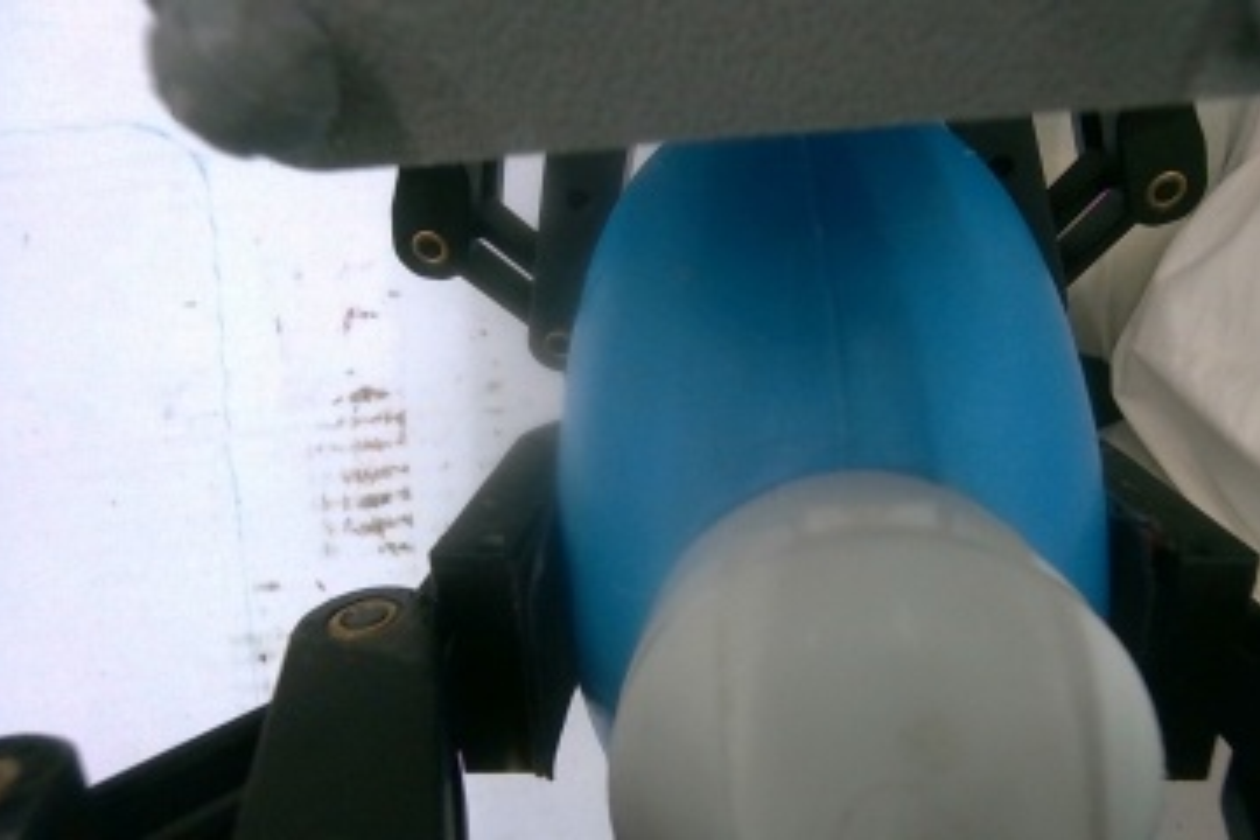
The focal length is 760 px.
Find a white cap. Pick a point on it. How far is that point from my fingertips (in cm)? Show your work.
Where the fingertips would meet: pixel (795, 471), depth ≈ 11.4 cm
White cap: pixel (883, 691), depth ≈ 5.3 cm
Ahead = object depth − fingertip depth = 5.3 − 11.4 = -6.1 cm
Right of the fingertips ≈ 0.1 cm
Down from the fingertips ≈ 1.1 cm
Straight-line distance = √(ahead² + right² + down²) = √((-6.1)² + 0.1² + 1.1²) = 6.2 cm
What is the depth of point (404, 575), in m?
0.320
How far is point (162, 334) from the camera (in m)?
0.317
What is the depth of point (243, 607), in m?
0.322
